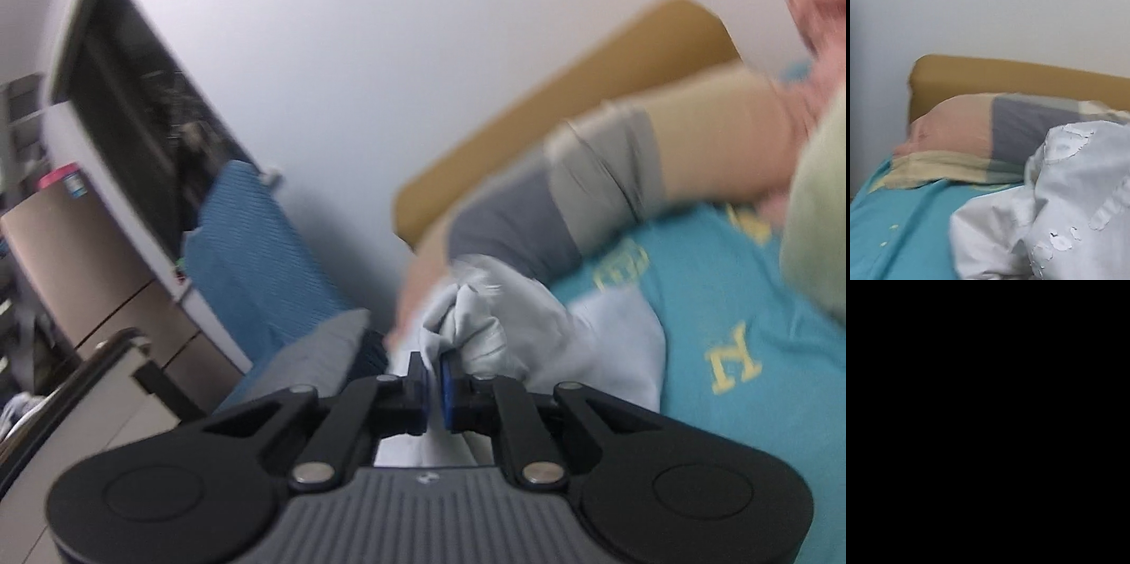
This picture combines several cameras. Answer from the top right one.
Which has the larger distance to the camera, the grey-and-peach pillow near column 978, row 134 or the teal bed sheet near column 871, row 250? The grey-and-peach pillow.
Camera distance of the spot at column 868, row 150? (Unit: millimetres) 1088 millimetres.
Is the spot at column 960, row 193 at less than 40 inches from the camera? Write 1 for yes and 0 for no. 1
